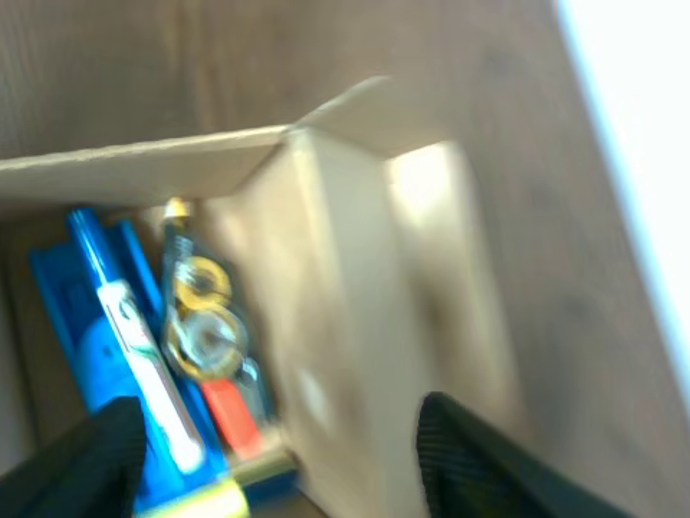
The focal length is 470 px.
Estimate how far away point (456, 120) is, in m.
0.342
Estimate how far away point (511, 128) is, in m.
0.358
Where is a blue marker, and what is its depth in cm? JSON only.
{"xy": [111, 285], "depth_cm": 21.6}
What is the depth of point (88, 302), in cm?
23.3
